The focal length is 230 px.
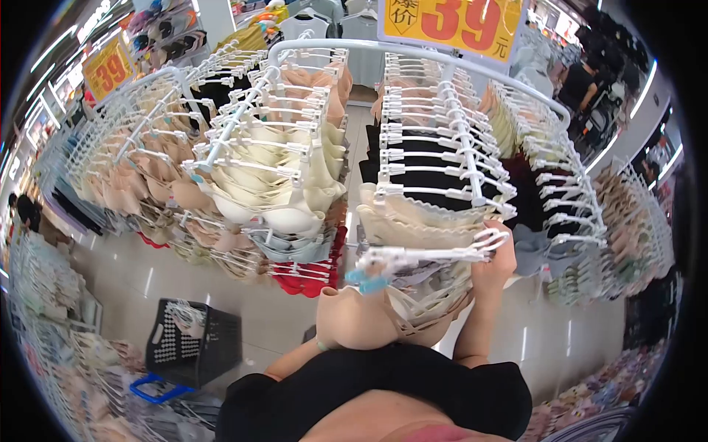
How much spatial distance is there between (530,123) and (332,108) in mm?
585

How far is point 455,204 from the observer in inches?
16.35

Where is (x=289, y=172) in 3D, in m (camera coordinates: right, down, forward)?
(-0.089, -0.076, 0.356)

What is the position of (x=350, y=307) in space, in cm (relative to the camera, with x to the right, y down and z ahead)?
(0.8, 11.7, 28.4)

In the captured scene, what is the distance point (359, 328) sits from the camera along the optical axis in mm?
289

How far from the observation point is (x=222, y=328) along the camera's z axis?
1001 mm

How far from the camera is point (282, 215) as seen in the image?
51.5cm

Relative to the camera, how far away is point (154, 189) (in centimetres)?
52.1

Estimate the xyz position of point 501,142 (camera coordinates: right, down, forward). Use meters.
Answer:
(0.485, -0.237, 0.548)

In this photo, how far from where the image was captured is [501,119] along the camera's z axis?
53.4cm

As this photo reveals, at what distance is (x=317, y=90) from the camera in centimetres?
46.3

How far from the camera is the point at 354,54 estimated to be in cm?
158.5

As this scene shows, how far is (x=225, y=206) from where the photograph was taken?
0.51 m

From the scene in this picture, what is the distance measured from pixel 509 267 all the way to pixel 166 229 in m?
1.13
